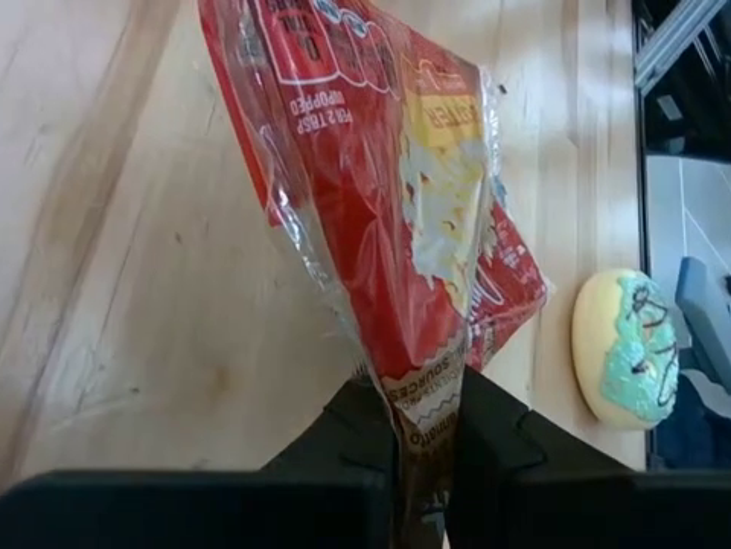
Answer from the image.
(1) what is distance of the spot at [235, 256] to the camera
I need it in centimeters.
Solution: about 12.3 centimeters
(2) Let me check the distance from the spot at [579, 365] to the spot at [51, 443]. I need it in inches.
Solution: about 8.5 inches
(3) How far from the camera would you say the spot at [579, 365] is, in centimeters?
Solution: about 23.5 centimeters
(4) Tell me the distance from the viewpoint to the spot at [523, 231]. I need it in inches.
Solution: about 8.9 inches
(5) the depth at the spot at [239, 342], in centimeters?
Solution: about 12.1 centimeters
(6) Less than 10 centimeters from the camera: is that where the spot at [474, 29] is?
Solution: no
